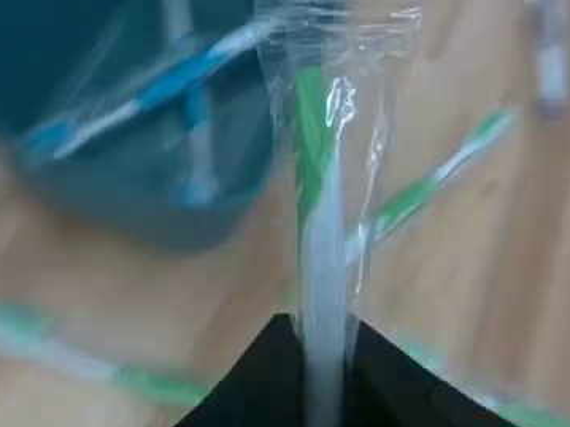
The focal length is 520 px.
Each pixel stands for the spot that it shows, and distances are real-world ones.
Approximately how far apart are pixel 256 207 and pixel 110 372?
11.0 centimetres

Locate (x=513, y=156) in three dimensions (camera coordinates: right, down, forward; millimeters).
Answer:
(143, -36, 326)

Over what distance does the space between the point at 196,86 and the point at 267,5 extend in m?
0.081

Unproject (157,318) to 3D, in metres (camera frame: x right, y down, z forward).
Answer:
(-0.060, 0.049, 0.238)

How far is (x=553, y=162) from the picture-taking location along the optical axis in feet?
1.084

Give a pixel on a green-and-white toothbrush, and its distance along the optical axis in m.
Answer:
[313,188], 0.108 m

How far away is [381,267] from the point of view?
273 millimetres

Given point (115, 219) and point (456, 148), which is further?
point (456, 148)

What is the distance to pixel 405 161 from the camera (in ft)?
1.011

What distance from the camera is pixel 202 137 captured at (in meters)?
0.279

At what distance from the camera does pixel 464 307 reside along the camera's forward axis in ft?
0.891

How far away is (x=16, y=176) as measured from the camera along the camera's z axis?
25.2 cm

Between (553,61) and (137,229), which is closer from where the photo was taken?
(137,229)

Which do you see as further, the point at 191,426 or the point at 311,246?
the point at 311,246

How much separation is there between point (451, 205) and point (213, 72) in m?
0.157

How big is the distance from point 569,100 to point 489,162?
3.61 inches

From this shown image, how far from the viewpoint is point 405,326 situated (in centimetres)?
26.0

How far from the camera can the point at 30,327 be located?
0.225 m
